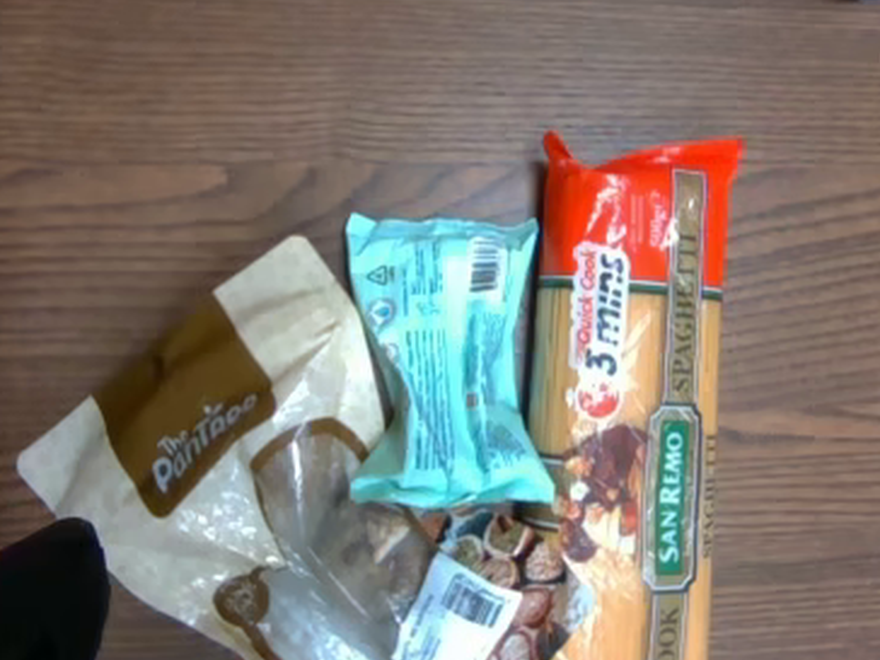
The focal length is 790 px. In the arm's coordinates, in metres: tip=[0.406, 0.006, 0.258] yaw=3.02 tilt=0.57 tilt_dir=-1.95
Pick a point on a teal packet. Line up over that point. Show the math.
Teal packet: pixel (438, 271)
Where the gripper would land: (416, 423)
Gap right in the image ≈ 0.008 m
Gap up in the image ≈ 0.063 m
Image right, in the arm's axes = (cos(yaw), sin(yaw)) = (cos(3.02), sin(3.02)) = (-0.993, 0.121)
Image up, in the arm's axes = (-sin(yaw), cos(yaw)) = (-0.121, -0.993)
Move = gap right × image right + gap up × image up = 0.008 × (-0.993, 0.121) + 0.063 × (-0.121, -0.993) = (-0.016, -0.062) m
Target = tip + move = (0.406, 0.006) + (-0.016, -0.062) = (0.390, -0.056) m
Distance to move = √((-0.016)² + (-0.062)²) = 0.064 m
Lined up before the move (within 0.02 m)? 0.064 ≥ 0.02, so no
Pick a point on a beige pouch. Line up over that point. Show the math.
Beige pouch: pixel (201, 458)
Where the gripper would land: (416, 423)
Gap right in the image ≈ -0.085 m
Gap up in the image ≈ -0.013 m
Image right, in the arm's axes = (cos(yaw), sin(yaw)) = (cos(3.02), sin(3.02)) = (-0.993, 0.121)
Image up, in the arm's axes = (-sin(yaw), cos(yaw)) = (-0.121, -0.993)
Move = gap right × image right + gap up × image up = -0.085 × (-0.993, 0.121) + (-0.013) × (-0.121, -0.993) = (0.086, 0.003) m
Target = tip + move = (0.406, 0.006) + (0.086, 0.003) = (0.492, 0.009) m
Distance to move = √(0.086² + 0.003²) = 0.086 m
Lined up before the move (within 0.02 m)? 0.086 ≥ 0.02, so no
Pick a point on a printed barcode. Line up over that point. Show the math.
Printed barcode: pixel (470, 603)
Where the gripper would land: (416, 423)
Gap right in the image ≈ 0.022 m
Gap up in the image ≈ -0.070 m
Image right, in the arm's axes = (cos(yaw), sin(yaw)) = (cos(3.02), sin(3.02)) = (-0.993, 0.121)
Image up, in the arm's axes = (-sin(yaw), cos(yaw)) = (-0.121, -0.993)
Move = gap right × image right + gap up × image up = 0.022 × (-0.993, 0.121) + (-0.070) × (-0.121, -0.993) = (-0.013, 0.072) m
Target = tip + move = (0.406, 0.006) + (-0.013, 0.072) = (0.393, 0.078) m
Distance to move = √((-0.013)² + 0.072²) = 0.073 m
Lined up before the move (within 0.02 m)? 0.073 ≥ 0.02, so no
